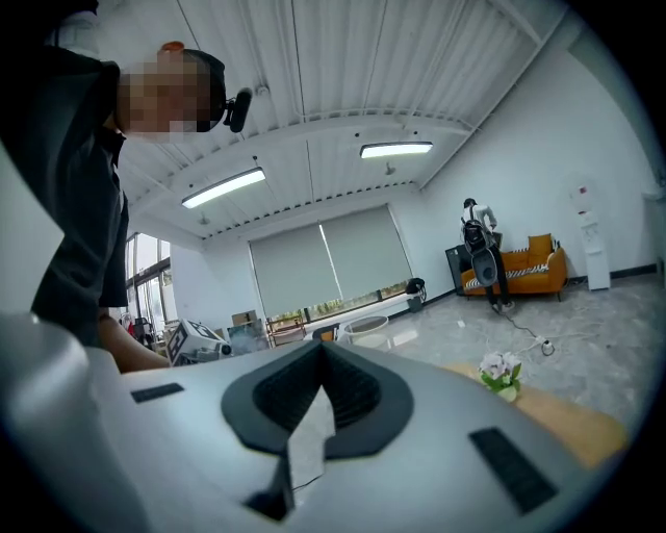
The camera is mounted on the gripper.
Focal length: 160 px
How far back from the lens is pixel (457, 307)? Give it in cm. No need to be exact. Spell it out. Answer: two hundred thirty-six centimetres
Depth estimate for pixel (286, 280), please. Give it in cm. No need to be exact. Spell it out. Answer: three hundred forty-seven centimetres
Find the distance between pixel (425, 281) and pixel (216, 228). Give it in cm. No need to be exact. Spell it out. Answer: four hundred ninety-seven centimetres
If I'm looking through this camera, how far away is pixel (425, 281)? Give it in cm. No need to be exact. Spell it out. Answer: three hundred thirty-eight centimetres
is pixel (459, 329) behind pixel (187, 242) depth-wise Answer: no
